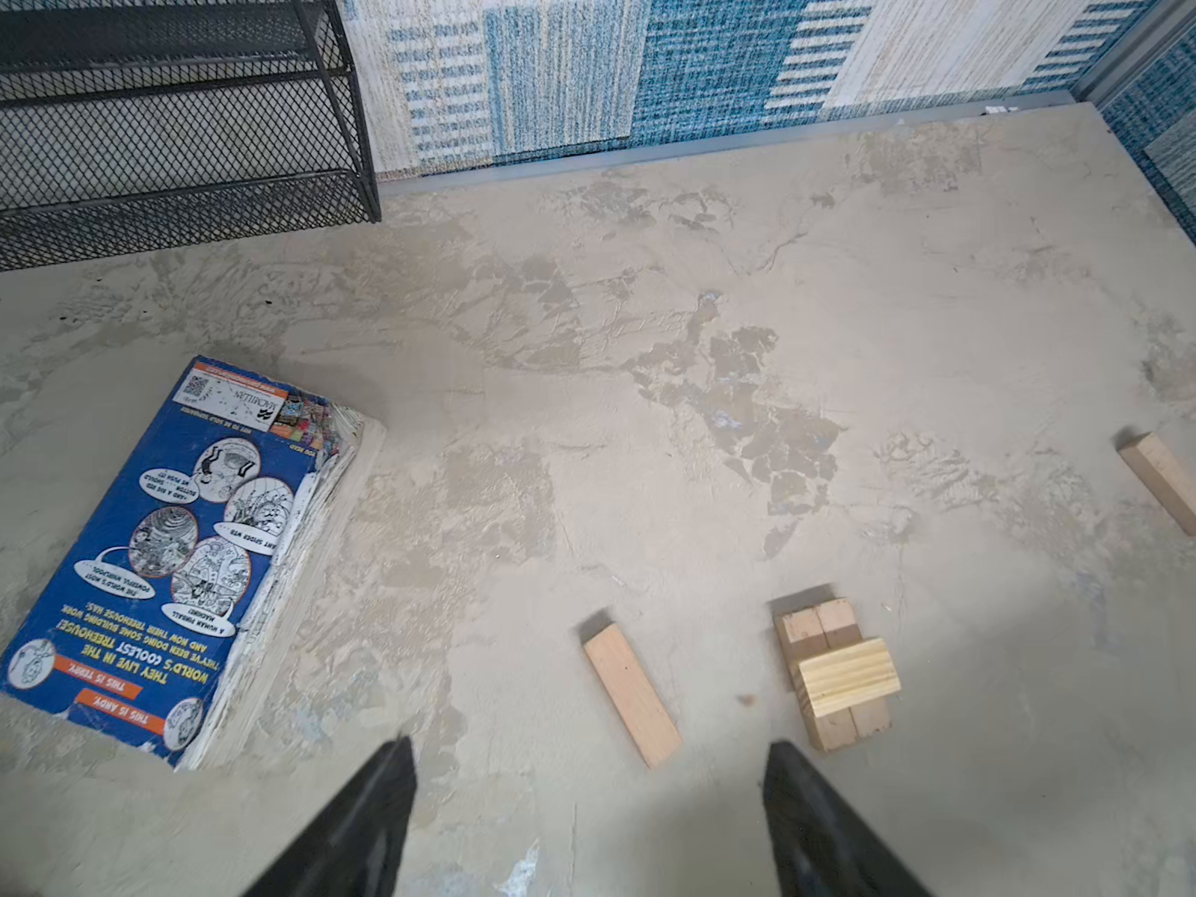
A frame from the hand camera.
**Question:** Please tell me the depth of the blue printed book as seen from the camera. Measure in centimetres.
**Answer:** 28.3

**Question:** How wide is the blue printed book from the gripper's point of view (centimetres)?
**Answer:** 12.5

